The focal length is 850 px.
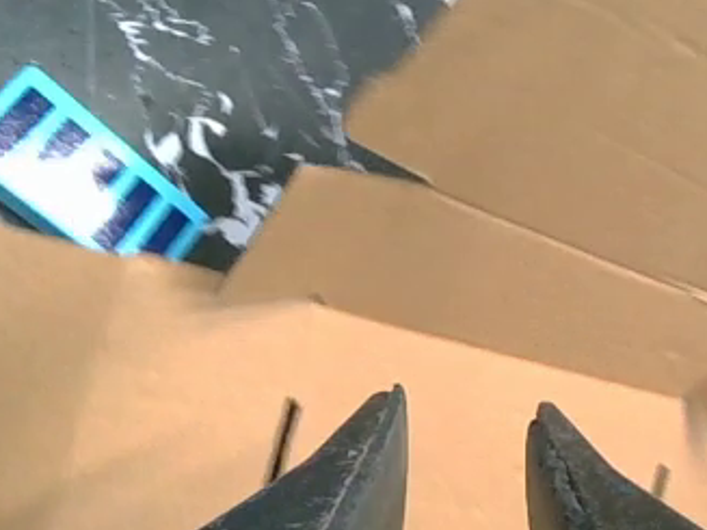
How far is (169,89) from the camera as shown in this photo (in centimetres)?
25.5

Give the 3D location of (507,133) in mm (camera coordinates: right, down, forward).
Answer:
(38, -32, 205)

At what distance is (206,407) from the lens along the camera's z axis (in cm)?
23.7

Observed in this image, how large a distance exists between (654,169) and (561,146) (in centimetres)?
3.3

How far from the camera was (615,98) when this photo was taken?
0.663 ft

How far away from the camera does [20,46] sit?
0.235 meters

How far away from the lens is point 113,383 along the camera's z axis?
223 mm

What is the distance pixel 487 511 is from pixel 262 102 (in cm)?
15.5

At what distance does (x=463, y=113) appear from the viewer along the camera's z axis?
0.195m

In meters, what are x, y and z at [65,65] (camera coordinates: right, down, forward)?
(-0.075, -0.052, 0.240)

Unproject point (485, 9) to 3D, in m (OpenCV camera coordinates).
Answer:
(0.026, -0.050, 0.168)

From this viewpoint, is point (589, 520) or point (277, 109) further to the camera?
point (277, 109)

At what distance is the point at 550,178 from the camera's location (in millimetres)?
223

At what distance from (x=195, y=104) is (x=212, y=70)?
0.013m

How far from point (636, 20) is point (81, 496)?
175 mm

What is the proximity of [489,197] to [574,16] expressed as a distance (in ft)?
0.196

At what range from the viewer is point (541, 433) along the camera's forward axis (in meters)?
0.123

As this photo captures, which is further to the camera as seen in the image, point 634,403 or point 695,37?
point 634,403

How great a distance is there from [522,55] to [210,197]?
0.110 metres

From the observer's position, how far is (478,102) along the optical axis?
193mm

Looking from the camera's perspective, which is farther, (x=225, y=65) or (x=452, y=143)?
(x=225, y=65)

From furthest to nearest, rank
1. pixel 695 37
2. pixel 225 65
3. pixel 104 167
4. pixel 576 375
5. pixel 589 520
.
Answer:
pixel 576 375 > pixel 225 65 > pixel 104 167 > pixel 695 37 > pixel 589 520

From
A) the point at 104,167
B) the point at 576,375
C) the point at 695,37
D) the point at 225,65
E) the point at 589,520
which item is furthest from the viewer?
the point at 576,375
